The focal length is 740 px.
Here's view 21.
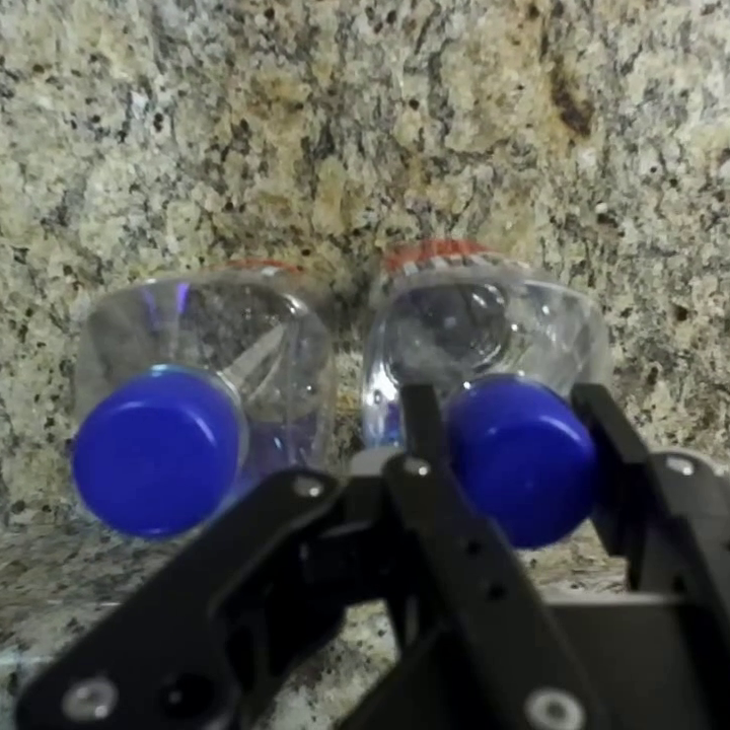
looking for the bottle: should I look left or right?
Right
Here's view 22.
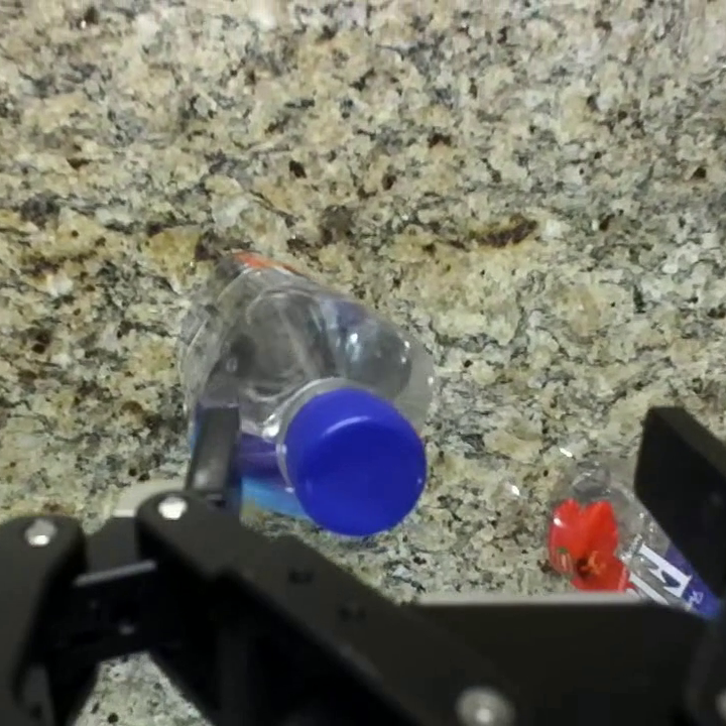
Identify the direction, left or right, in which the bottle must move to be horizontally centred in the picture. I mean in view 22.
Left
